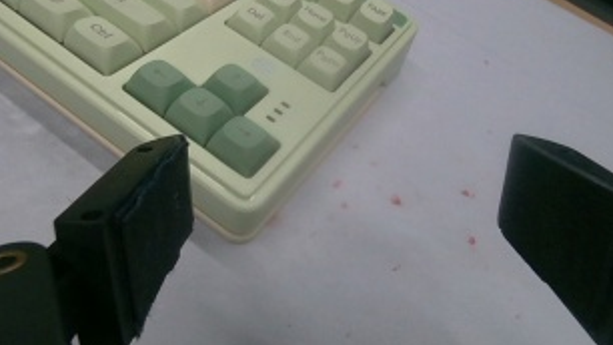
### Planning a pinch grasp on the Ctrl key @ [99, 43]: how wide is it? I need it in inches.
0.9 in

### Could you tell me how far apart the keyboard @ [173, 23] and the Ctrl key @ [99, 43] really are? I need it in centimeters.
3.3 cm

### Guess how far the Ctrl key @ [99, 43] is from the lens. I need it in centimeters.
15.6 cm

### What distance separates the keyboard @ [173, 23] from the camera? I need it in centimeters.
17.9 cm

